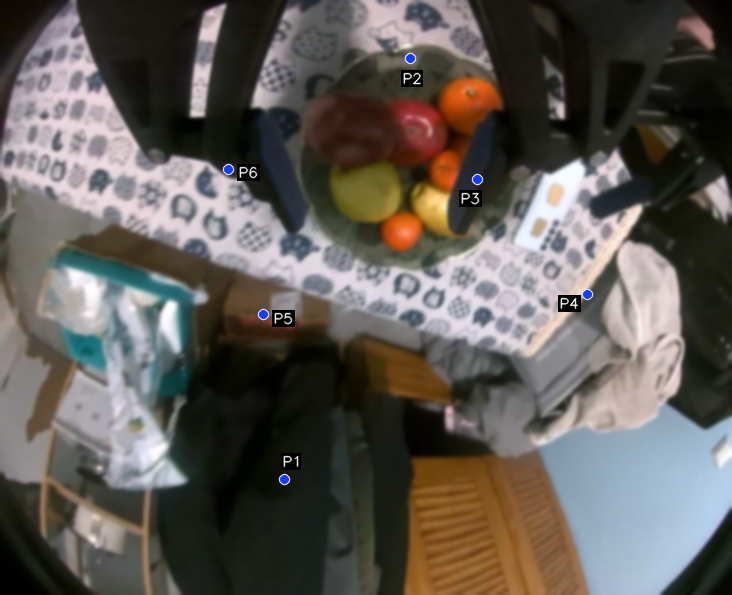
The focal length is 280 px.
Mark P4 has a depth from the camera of 45.9 cm.
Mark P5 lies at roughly 63.4 cm from the camera.
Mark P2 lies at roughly 21.4 cm from the camera.
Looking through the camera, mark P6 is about 7.1 cm away.
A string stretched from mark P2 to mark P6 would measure 26.7 cm.
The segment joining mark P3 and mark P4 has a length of 54.5 cm.
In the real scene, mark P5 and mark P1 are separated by 39.9 cm, point to point.
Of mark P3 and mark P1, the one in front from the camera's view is mark P3.
